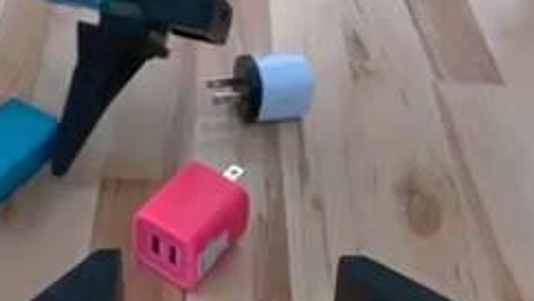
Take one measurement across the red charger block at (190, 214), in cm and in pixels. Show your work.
Physical size ≈ 4.0 cm
Edge pixels: (162, 186), (227, 252)
Size in pixels = sqrt((227 - 162)^2 + (252 - 186)^2) = 93 px
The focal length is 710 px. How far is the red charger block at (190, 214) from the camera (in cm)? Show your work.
Depth = focal length * physical size / size in pixels = 710 * 4.0 / 93 = 30.5 cm
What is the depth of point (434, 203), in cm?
35.2
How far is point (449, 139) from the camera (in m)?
0.385
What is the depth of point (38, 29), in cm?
43.9
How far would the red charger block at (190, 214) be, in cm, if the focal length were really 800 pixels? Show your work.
Depth = focal length * physical size / size in pixels = 800 * 4.0 / 93 = 34.4 cm
